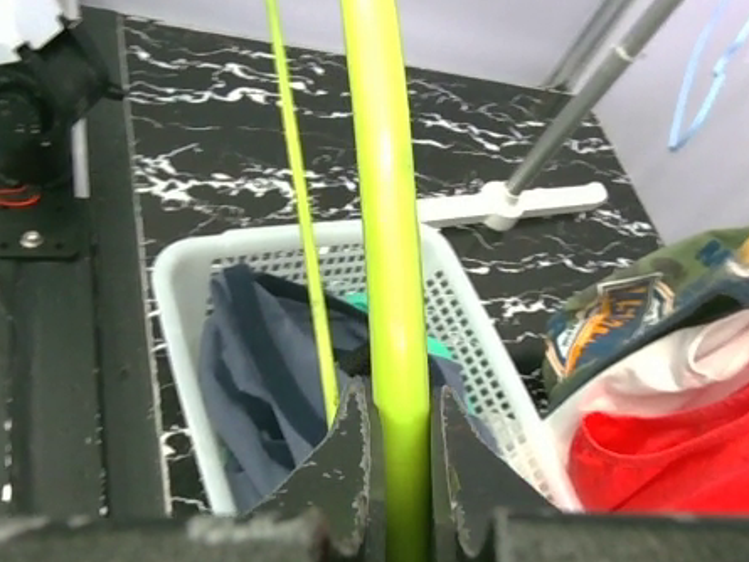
Could you check whether the gripper is right or left of the white basket @ column 456, row 318 in this image?
=> Left.
Given a maximum fingertip travel of 11 cm, is the green bar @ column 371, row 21 out of reach of the gripper?
=> No.
If the robot picked up the green bar and set it down at the white basket @ column 456, row 318, would the object move farther from the camera or closer to the camera?
=> Farther.
